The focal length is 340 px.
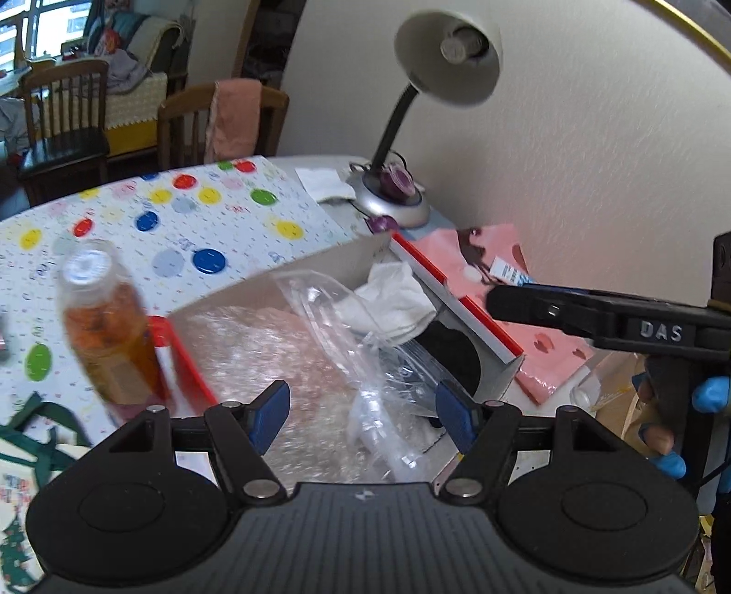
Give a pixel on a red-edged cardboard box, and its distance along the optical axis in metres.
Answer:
(452, 302), 0.373 metres

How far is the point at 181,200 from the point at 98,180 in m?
1.083

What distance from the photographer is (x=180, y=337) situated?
225 mm

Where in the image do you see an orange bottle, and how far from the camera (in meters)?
(109, 338), 0.164 meters

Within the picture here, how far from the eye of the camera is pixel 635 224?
1.559 feet

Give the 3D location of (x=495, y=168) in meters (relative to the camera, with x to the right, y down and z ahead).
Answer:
(0.269, -0.265, 0.643)

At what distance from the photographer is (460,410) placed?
0.381 ft

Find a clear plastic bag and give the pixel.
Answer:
(367, 366)

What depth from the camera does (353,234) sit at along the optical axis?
1.829ft

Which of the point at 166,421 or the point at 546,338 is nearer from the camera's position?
the point at 166,421

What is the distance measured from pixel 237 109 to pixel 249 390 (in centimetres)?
97.3

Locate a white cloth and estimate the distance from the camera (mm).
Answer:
(390,302), 338 mm

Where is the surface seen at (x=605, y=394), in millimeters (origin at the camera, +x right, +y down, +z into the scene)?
(386, 153, 438)

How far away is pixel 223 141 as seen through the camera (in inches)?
36.73

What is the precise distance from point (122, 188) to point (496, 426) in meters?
0.608

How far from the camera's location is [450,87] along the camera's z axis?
38.3 centimetres

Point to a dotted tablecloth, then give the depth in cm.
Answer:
(183, 219), 45.1 cm

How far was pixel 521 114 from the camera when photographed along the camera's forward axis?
55.8 centimetres

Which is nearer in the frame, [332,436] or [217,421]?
[217,421]

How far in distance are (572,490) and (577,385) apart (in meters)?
0.533

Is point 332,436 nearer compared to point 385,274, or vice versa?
point 332,436

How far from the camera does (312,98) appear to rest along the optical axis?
3.006 ft
